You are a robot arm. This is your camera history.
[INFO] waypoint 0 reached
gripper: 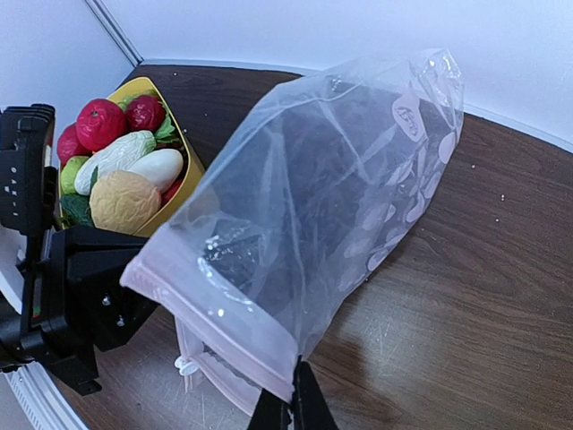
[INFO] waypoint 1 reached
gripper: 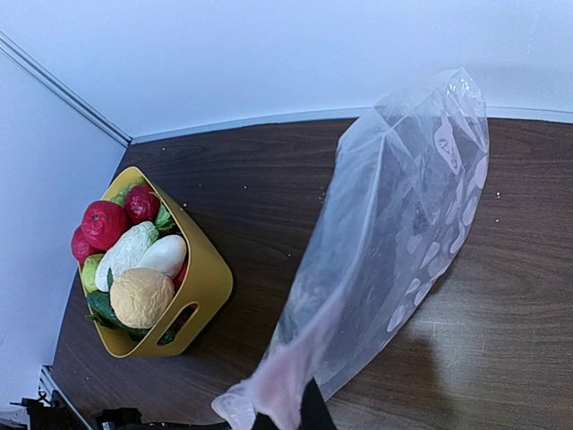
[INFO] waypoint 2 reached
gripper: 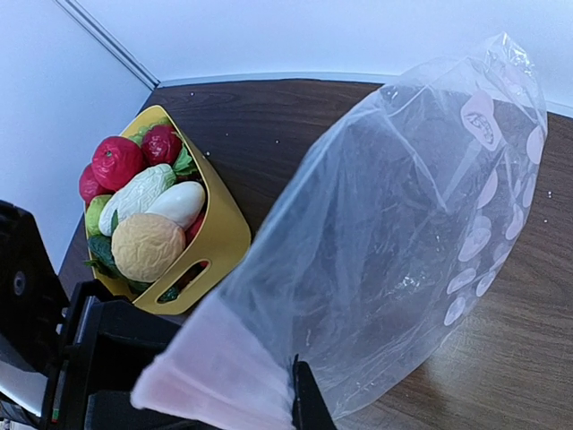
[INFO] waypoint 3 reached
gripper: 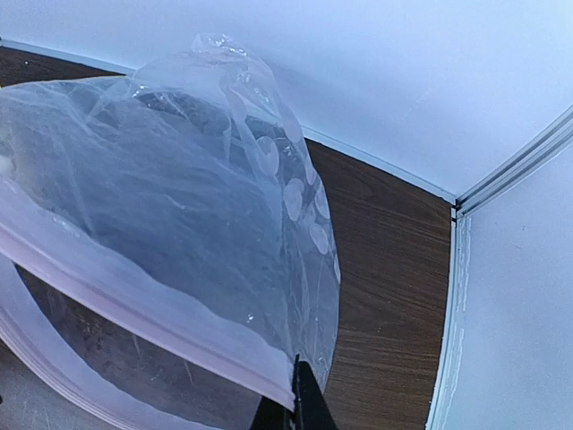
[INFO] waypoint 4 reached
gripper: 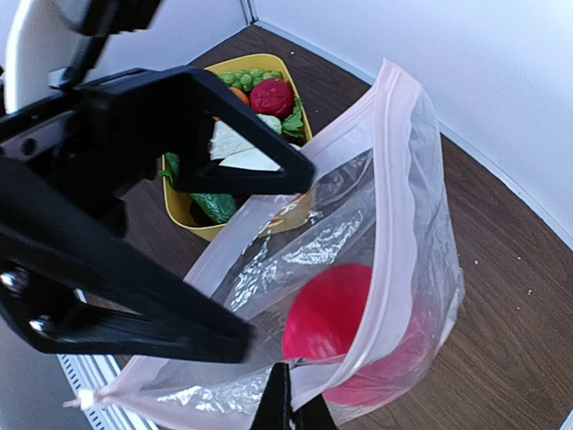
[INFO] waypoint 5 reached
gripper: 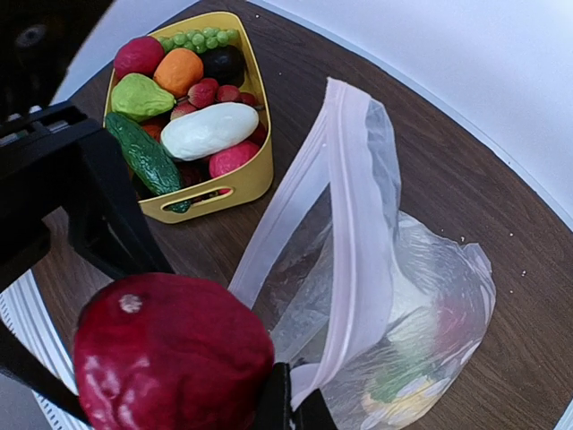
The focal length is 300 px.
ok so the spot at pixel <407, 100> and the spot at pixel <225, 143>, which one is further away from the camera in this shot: The spot at pixel <407, 100>.
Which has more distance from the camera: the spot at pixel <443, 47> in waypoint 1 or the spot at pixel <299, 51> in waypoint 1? The spot at pixel <299, 51> in waypoint 1.
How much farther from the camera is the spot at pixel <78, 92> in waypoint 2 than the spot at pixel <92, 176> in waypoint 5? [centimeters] 50.7 centimetres.
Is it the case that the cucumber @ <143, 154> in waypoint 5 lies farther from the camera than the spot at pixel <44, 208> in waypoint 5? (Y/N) Y.
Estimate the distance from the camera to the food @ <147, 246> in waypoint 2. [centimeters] About 27.1 centimetres.
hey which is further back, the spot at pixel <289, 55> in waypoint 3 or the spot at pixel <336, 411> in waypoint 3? The spot at pixel <289, 55> in waypoint 3.
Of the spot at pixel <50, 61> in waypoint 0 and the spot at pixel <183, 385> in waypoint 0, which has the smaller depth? The spot at pixel <183, 385> in waypoint 0.
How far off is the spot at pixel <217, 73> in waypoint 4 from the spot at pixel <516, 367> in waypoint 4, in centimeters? About 69.7 centimetres.
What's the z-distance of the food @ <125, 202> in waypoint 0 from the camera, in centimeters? About 27.3 centimetres.
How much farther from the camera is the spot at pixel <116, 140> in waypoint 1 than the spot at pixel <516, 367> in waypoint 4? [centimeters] 46.9 centimetres.
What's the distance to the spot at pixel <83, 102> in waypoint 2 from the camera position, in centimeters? About 62.1 centimetres.
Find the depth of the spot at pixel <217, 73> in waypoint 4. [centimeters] About 49.5 centimetres.
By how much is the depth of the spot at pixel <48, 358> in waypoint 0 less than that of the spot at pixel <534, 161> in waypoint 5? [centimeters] 27.5 centimetres.
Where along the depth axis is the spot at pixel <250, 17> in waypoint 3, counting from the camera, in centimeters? About 35.1 centimetres.
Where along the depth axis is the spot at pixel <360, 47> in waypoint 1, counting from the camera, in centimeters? About 37.5 centimetres.
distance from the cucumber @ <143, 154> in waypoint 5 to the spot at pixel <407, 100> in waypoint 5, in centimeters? About 40.0 centimetres.
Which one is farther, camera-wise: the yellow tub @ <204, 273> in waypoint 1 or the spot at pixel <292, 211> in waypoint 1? The spot at pixel <292, 211> in waypoint 1.
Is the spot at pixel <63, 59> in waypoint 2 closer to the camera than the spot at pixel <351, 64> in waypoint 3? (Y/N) N.
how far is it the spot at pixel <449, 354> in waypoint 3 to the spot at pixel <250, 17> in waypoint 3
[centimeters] About 56.1 centimetres.
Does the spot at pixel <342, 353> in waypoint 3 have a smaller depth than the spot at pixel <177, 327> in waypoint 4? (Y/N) N.
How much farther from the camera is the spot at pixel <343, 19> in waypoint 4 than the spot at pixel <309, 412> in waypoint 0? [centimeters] 46.6 centimetres.
